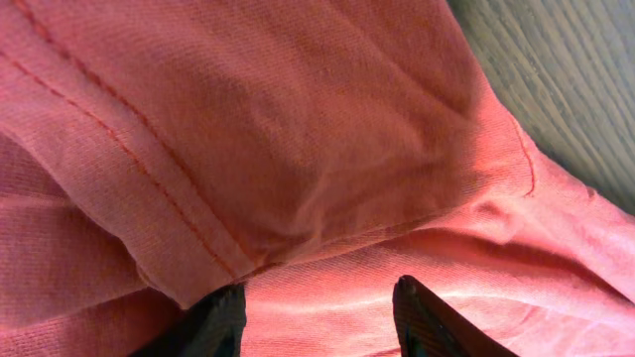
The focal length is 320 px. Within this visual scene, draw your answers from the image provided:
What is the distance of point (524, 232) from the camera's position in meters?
0.155

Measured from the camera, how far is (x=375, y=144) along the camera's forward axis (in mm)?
108

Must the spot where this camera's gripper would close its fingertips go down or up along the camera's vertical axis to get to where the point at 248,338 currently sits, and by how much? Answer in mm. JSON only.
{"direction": "down", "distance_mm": 22}

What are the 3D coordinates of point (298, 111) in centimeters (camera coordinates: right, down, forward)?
(-0.6, -2.0, 9.5)

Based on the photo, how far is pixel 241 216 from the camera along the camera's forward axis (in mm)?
96

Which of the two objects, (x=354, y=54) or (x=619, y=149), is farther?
(x=619, y=149)

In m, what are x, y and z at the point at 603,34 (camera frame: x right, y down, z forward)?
(0.123, -0.063, 0.139)

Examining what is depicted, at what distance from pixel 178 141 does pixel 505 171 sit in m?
0.121

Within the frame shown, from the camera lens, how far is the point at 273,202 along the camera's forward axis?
9.8 cm

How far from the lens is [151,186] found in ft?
0.273

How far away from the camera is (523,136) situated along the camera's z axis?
5.15 inches

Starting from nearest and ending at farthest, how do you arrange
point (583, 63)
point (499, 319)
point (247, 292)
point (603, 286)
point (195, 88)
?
point (195, 88)
point (247, 292)
point (583, 63)
point (499, 319)
point (603, 286)

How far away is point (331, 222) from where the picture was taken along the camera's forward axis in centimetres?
11.0

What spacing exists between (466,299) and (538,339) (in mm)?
82

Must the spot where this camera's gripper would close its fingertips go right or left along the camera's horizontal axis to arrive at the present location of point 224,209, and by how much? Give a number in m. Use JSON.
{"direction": "left", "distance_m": 0.027}

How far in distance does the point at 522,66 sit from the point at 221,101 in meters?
0.116

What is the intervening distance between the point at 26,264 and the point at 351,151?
91 mm

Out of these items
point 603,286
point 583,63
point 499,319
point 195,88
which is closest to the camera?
point 195,88

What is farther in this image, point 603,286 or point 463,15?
point 603,286

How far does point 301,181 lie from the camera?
0.325 feet

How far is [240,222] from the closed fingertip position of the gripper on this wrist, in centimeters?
3.1

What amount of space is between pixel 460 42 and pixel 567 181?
9.2 centimetres

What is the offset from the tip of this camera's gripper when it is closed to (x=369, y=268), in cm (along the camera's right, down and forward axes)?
(1.9, -0.1, 2.4)

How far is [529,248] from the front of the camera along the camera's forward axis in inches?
6.35

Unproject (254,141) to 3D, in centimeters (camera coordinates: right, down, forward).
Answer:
(-1.9, -1.1, 9.1)

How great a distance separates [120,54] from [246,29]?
0.100 ft

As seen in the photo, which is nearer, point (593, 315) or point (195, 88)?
point (195, 88)
